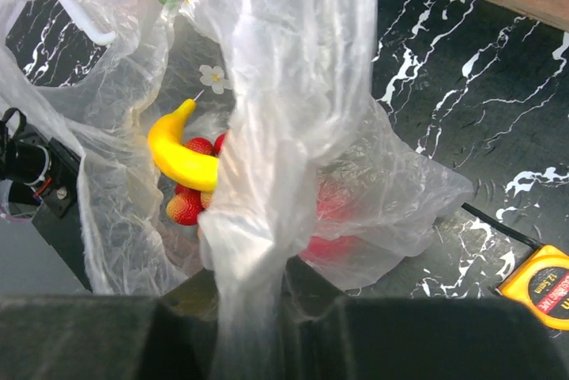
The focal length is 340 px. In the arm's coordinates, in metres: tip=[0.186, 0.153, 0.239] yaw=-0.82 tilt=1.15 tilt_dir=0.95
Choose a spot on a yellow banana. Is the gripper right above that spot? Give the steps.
Yellow banana: pixel (188, 166)
Where the gripper would land: (345, 258)
Gap right in the image ≈ -0.115 m
Gap up in the image ≈ 0.079 m
Image right, in the arm's axes = (cos(yaw), sin(yaw)) = (cos(-0.82), sin(-0.82)) = (0.682, -0.731)
Image up, in the arm's axes = (-sin(yaw), cos(yaw)) = (0.731, 0.682)
Move = gap right · image right + gap up · image up = -0.115 · (0.682, -0.731) + 0.079 · (0.731, 0.682) = (-0.021, 0.138) m
Goal = tip + move = (0.186, 0.153) + (-0.021, 0.138) = (0.165, 0.291) m
Length of the move = √((-0.021)² + 0.138²) = 0.140 m
Lined up (within 0.02 m)? 0.140 ≥ 0.02, so no
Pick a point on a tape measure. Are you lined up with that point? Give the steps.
Tape measure: pixel (551, 284)
Where the gripper would land: (345, 258)
Gap right in the image ≈ 0.164 m
Gap up in the image ≈ -0.025 m
Image right, in the arm's axes = (cos(yaw), sin(yaw)) = (cos(-0.82), sin(-0.82)) = (0.682, -0.731)
Image up, in the arm's axes = (-sin(yaw), cos(yaw)) = (0.731, 0.682)
Move = gap right · image right + gap up · image up = 0.164 · (0.682, -0.731) + (-0.025) · (0.731, 0.682) = (0.094, -0.137) m
Goal = tip + move = (0.186, 0.153) + (0.094, -0.137) = (0.280, 0.016) m
Length of the move = √(0.094² + (-0.137)²) = 0.166 m
Lined up (within 0.02 m)? 0.166 ≥ 0.02, so no
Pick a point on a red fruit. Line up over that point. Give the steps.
Red fruit: pixel (183, 207)
Where the gripper would land: (345, 258)
Gap right in the image ≈ -0.148 m
Gap up in the image ≈ 0.051 m
Image right, in the arm's axes = (cos(yaw), sin(yaw)) = (cos(-0.82), sin(-0.82)) = (0.682, -0.731)
Image up, in the arm's axes = (-sin(yaw), cos(yaw)) = (0.731, 0.682)
Move = gap right · image right + gap up · image up = -0.148 · (0.682, -0.731) + 0.051 · (0.731, 0.682) = (-0.064, 0.143) m
Goal = tip + move = (0.186, 0.153) + (-0.064, 0.143) = (0.122, 0.296) m
Length of the move = √((-0.064)² + 0.143²) = 0.157 m
Lined up already (within 0.02 m)? 0.157 ≥ 0.02, so no
